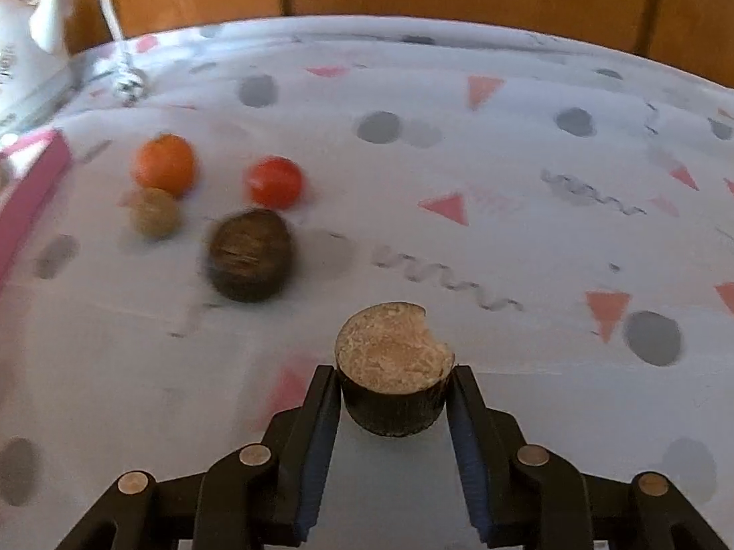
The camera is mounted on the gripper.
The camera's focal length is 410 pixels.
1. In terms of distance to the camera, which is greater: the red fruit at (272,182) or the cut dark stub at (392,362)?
The red fruit, by depth.
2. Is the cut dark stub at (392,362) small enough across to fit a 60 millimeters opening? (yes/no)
Yes.
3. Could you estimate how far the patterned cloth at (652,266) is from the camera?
About 179 millimeters from the camera.
